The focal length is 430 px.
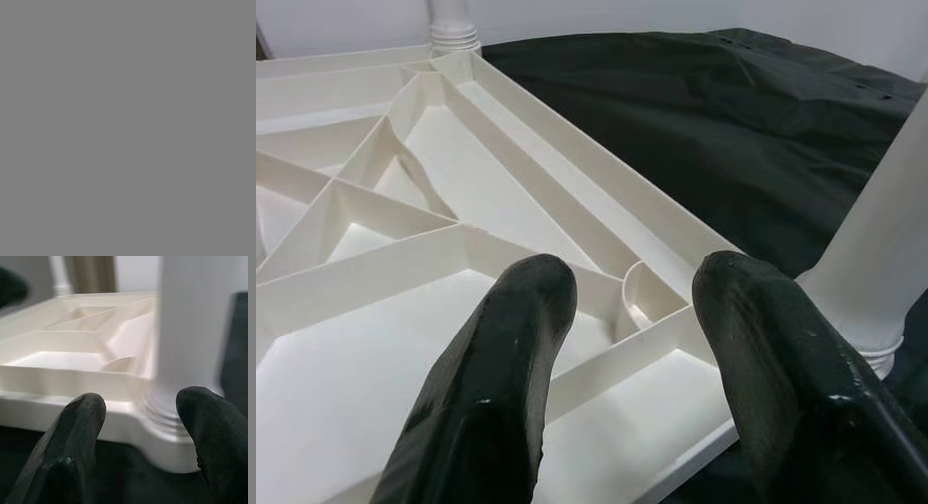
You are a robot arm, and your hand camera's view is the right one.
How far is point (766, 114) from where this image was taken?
16.51 inches

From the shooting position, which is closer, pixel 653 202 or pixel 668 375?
pixel 668 375

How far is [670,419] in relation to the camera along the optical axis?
166mm

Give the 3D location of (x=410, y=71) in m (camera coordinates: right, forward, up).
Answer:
(-0.164, 0.378, 0.158)

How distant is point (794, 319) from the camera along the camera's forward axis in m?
0.065

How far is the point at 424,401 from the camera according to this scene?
2.44 inches

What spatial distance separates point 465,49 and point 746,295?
44.1 cm

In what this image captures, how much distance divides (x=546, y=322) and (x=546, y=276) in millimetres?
13

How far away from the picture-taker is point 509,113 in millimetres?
378

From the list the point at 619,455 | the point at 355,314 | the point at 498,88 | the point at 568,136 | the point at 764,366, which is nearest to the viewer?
the point at 764,366

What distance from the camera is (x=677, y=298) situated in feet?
0.620

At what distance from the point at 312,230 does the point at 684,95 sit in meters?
0.363

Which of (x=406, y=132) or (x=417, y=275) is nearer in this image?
(x=417, y=275)

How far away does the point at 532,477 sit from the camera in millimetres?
67

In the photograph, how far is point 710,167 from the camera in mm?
350

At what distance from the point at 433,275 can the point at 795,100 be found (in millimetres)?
406

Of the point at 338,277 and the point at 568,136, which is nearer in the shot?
the point at 338,277

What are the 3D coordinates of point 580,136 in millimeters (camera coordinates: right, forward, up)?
(-11, 300, 80)

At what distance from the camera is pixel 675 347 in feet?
0.621

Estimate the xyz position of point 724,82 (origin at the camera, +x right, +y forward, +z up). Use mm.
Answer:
(140, 473, 186)

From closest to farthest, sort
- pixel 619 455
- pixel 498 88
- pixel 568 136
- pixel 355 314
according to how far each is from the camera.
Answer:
pixel 619 455, pixel 355 314, pixel 568 136, pixel 498 88

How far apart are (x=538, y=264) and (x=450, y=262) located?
0.142m

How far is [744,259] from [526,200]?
0.204m
